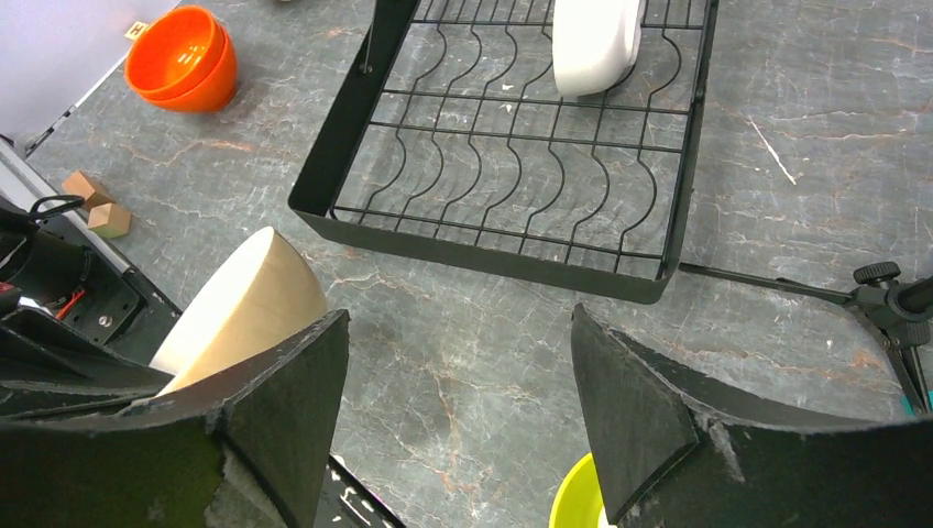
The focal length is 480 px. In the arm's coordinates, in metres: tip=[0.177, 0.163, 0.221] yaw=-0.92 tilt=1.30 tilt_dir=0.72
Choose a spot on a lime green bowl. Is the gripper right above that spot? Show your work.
Lime green bowl: pixel (584, 499)
Where the gripper would land: (532, 402)
Error right in the image ~ 0.032 m
Error up in the image ~ -0.061 m
Image right, in the arm's axes = (cos(yaw), sin(yaw)) = (cos(-0.92), sin(-0.92)) = (0.606, -0.796)
Image up, in the arm's axes = (-sin(yaw), cos(yaw)) = (0.796, 0.606)
Move = error right * image right + error up * image up = 0.032 * (0.606, -0.796) + (-0.061) * (0.796, 0.606) = (-0.029, -0.062) m
New position = tip + move = (0.177, 0.163) + (-0.029, -0.062) = (0.148, 0.101) m
Distance to move = sqrt((-0.029)**2 + (-0.062)**2) = 0.068 m
Lined up (within 0.02 m)? 0.068 >= 0.02, so no
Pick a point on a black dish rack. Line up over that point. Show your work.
Black dish rack: pixel (481, 175)
Where the gripper would land: (532, 402)
Error right in the image ~ -0.033 m
Error up in the image ~ 0.196 m
Image right, in the arm's axes = (cos(yaw), sin(yaw)) = (cos(-0.92), sin(-0.92)) = (0.606, -0.796)
Image up, in the arm's axes = (-sin(yaw), cos(yaw)) = (0.796, 0.606)
Move = error right * image right + error up * image up = -0.033 * (0.606, -0.796) + 0.196 * (0.796, 0.606) = (0.136, 0.145) m
New position = tip + move = (0.177, 0.163) + (0.136, 0.145) = (0.313, 0.308) m
Distance to move = sqrt(0.136**2 + 0.145**2) = 0.199 m
Lined up before moving (within 0.02 m)? 0.199 >= 0.02, so no
